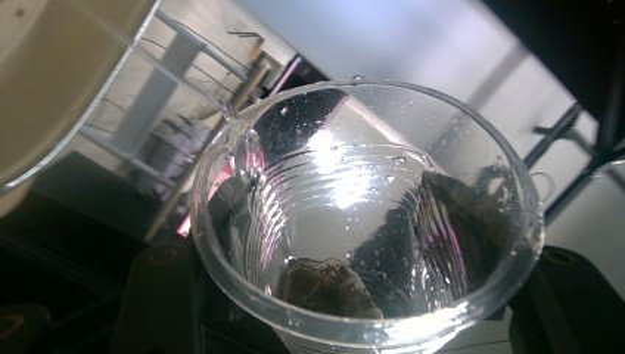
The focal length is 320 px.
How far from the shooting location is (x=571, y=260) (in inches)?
2.60

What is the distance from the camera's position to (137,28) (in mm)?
124

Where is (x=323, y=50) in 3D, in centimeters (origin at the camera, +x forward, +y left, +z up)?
(158.7, -5.7, 62.3)

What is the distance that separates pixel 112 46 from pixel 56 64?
2.0 cm

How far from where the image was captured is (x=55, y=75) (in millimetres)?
117

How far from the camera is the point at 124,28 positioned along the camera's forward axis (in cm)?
12.2

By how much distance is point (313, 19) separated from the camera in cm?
152.2

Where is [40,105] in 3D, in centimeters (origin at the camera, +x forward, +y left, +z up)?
(11.7, 10.0, 2.6)

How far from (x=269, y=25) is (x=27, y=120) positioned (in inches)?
66.37

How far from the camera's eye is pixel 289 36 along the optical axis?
1618mm

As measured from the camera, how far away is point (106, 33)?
0.393 feet

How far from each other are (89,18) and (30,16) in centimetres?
1.7

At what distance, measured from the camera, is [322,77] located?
5.853ft

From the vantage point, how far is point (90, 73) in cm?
12.2

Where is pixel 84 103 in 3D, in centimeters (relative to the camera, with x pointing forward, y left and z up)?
(12.4, 8.8, 2.8)
